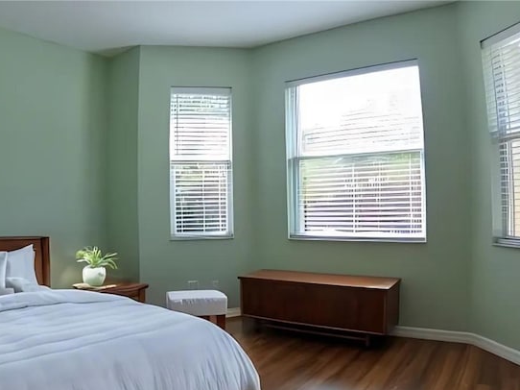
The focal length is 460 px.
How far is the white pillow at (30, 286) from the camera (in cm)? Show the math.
Endpoints: (5, 286), (47, 286)
Actual size ~ 31.3 cm
Size in the image = 47 - 5 = 42 px
Depth = focal length * actual size / size in the image = 460 * 31.3 / 42 = 342.8 cm
